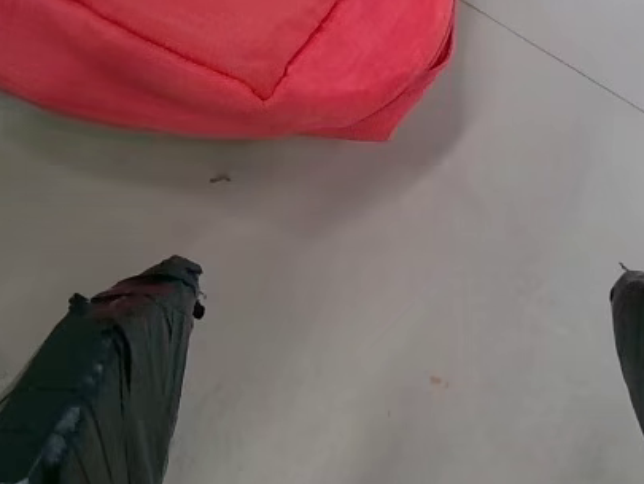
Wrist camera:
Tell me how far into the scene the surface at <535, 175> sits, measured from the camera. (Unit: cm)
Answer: Approximately 27.0 cm.
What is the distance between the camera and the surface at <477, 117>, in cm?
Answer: Approximately 28.7 cm.
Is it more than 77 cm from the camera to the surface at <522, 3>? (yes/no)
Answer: No.
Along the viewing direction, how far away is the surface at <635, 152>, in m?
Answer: Approximately 0.295 m.
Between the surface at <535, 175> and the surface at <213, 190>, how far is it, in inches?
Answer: Approximately 5.4 in.
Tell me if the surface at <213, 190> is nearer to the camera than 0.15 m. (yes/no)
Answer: No.
